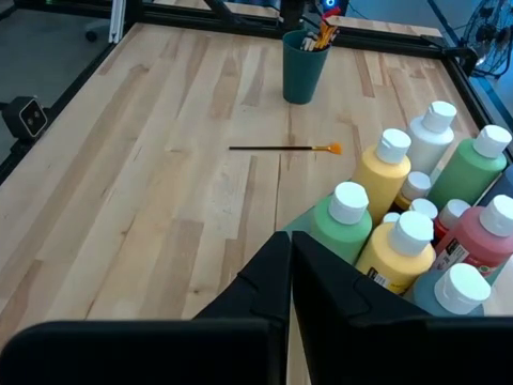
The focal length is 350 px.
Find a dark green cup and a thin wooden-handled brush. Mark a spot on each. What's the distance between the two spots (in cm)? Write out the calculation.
Dark green cup: at (302, 62), depth ~ 56.1 cm
Thin wooden-handled brush: at (333, 148), depth ~ 55.8 cm
Gap in the image plane ~ 14.7 cm
Depth gap = 56.1 - 55.8 = 0.3 cm
Distance = sqrt(gap in the image plane**2 + depth gap**2) = sqrt(14.7**2 + 0.3**2) = 14.7 cm
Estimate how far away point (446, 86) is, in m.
0.728
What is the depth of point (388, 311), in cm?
6.1
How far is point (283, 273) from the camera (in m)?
0.076
